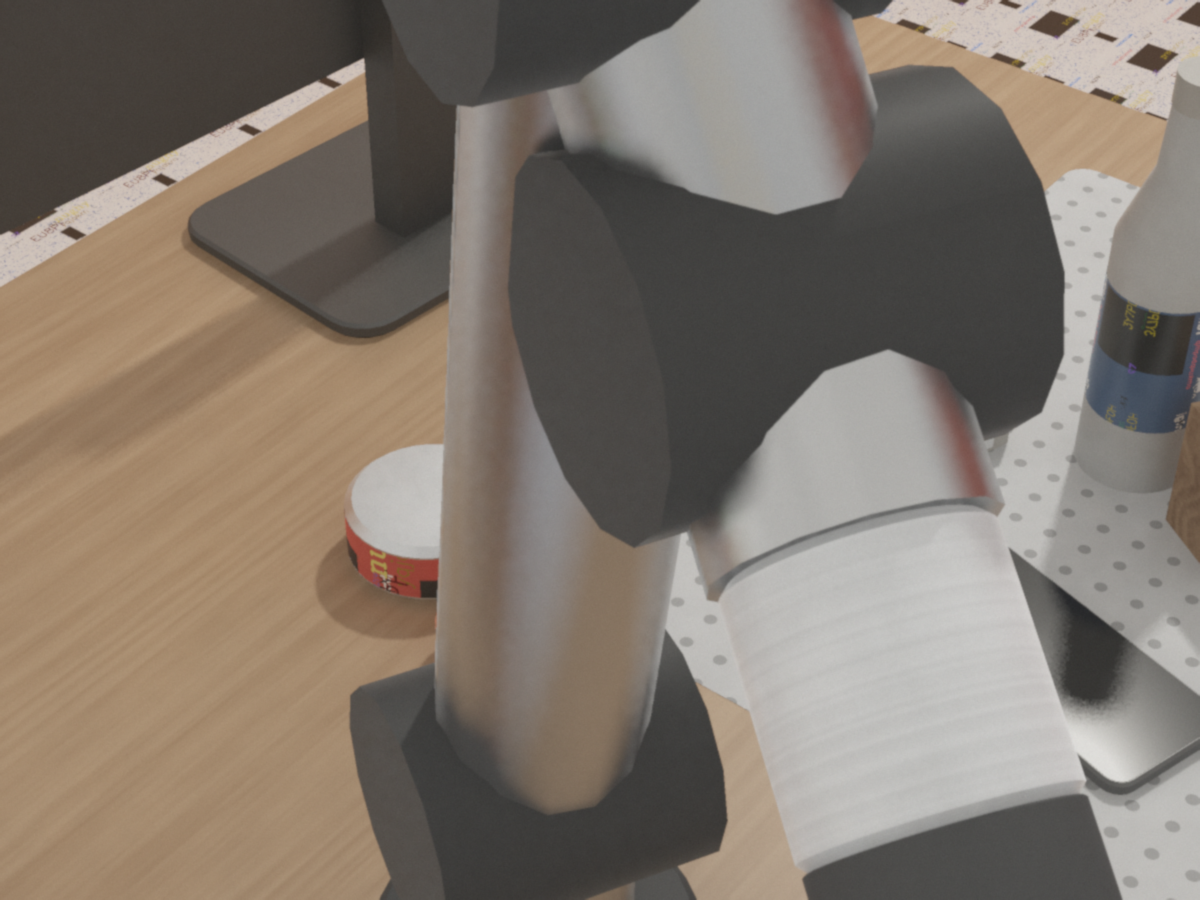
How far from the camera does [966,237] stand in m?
0.55

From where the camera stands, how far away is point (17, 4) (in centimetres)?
106.8

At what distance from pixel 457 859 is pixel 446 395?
184mm

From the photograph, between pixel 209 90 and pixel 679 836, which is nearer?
pixel 679 836

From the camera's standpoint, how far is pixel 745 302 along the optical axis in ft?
1.72

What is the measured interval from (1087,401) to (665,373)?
0.68 metres

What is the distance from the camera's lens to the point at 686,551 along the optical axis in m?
1.12

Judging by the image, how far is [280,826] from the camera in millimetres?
983

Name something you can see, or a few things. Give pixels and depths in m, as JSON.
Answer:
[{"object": "monitor", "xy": [209, 74], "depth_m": 1.180}]

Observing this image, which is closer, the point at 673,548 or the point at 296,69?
the point at 673,548

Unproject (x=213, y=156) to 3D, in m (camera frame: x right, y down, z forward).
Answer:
(-0.526, -0.399, 3.046)

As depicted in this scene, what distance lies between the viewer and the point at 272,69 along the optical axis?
47.73 inches

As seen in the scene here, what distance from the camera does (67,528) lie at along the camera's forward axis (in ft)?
3.72

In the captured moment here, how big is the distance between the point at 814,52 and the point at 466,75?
83mm

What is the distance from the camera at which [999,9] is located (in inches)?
132.92

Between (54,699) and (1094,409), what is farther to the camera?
(1094,409)

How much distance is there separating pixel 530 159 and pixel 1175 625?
0.62 m

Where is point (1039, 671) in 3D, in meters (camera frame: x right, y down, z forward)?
(0.105, 0.053, 0.534)
